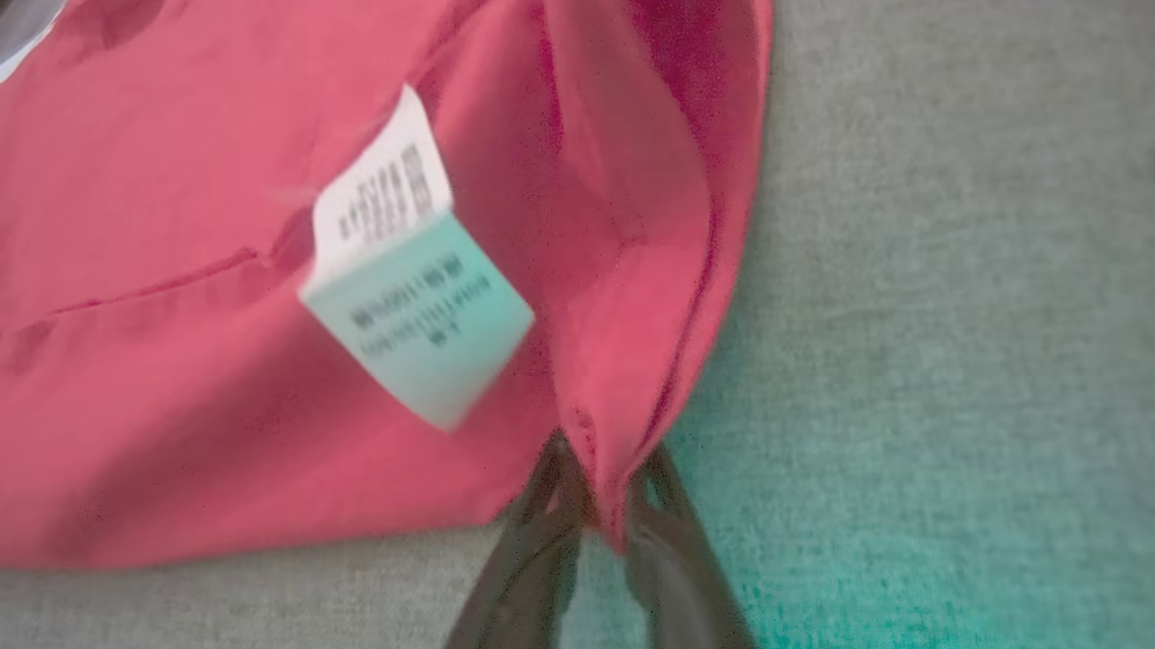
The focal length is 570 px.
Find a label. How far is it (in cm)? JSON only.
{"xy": [410, 290], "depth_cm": 8.2}
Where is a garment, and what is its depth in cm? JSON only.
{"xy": [144, 338], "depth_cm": 13.8}
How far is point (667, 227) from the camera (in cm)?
10.0
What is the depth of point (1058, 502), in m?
0.08
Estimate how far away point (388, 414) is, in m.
0.11
